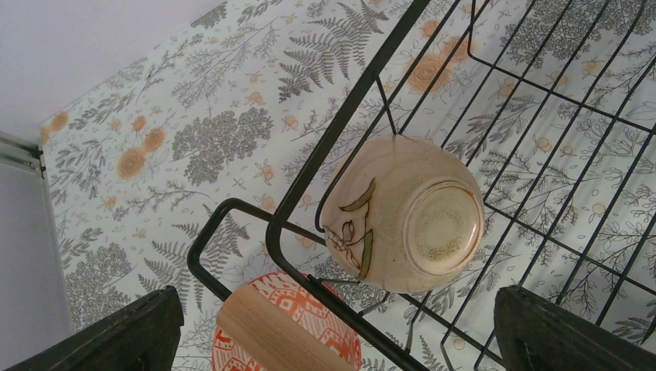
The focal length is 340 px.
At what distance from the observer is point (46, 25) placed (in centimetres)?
38.2

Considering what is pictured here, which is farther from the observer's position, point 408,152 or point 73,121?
point 73,121

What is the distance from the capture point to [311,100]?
14.67 inches

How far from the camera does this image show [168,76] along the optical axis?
44.0cm

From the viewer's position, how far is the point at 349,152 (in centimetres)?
34.3

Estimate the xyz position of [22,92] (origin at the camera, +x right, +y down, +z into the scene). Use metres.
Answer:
(-0.398, -0.120, 0.430)

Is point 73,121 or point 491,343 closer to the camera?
point 491,343

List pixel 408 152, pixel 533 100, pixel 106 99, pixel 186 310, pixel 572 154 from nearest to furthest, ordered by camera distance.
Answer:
pixel 408 152, pixel 572 154, pixel 533 100, pixel 186 310, pixel 106 99

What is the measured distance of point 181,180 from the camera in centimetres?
38.5

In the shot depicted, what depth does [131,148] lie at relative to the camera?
420 millimetres

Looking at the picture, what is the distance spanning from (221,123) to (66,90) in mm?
248

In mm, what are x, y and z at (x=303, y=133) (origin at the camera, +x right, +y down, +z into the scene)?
(-28, -55, 363)

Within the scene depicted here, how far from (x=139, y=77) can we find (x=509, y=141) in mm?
462

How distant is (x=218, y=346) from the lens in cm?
26.3

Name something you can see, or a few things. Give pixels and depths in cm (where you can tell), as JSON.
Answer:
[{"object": "beige bowl", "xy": [402, 212], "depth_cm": 19.3}, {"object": "orange patterned bowl", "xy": [316, 313], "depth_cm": 29.0}, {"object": "wooden handle", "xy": [271, 332]}]

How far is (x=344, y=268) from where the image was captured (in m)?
0.22

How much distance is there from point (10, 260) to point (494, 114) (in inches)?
22.17

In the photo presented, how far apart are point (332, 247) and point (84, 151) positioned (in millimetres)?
401
